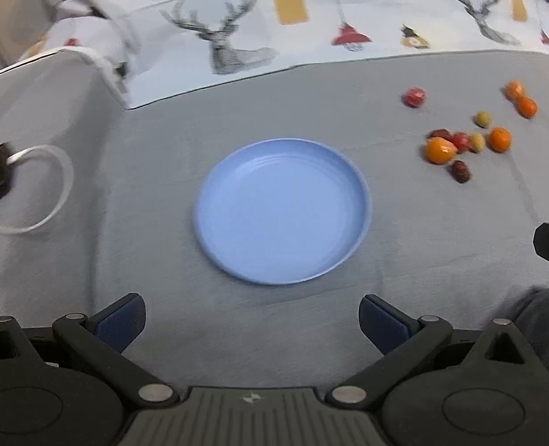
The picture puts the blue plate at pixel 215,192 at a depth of 40 cm.
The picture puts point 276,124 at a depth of 48 cm.
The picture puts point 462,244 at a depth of 34 cm.
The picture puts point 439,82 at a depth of 49 cm.
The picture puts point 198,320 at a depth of 33 cm.
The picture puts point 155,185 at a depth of 44 cm.
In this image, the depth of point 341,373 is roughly 30 cm.
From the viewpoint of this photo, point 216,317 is 34 cm away.
